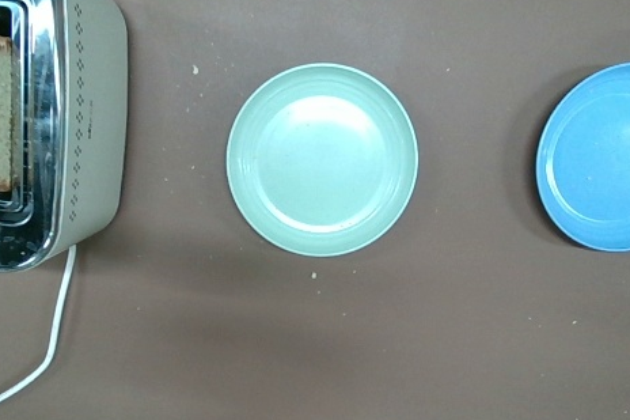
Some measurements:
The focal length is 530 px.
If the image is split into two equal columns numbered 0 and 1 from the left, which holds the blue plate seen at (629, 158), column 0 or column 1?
Column 1.
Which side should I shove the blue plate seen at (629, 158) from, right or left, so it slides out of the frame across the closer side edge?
Left.
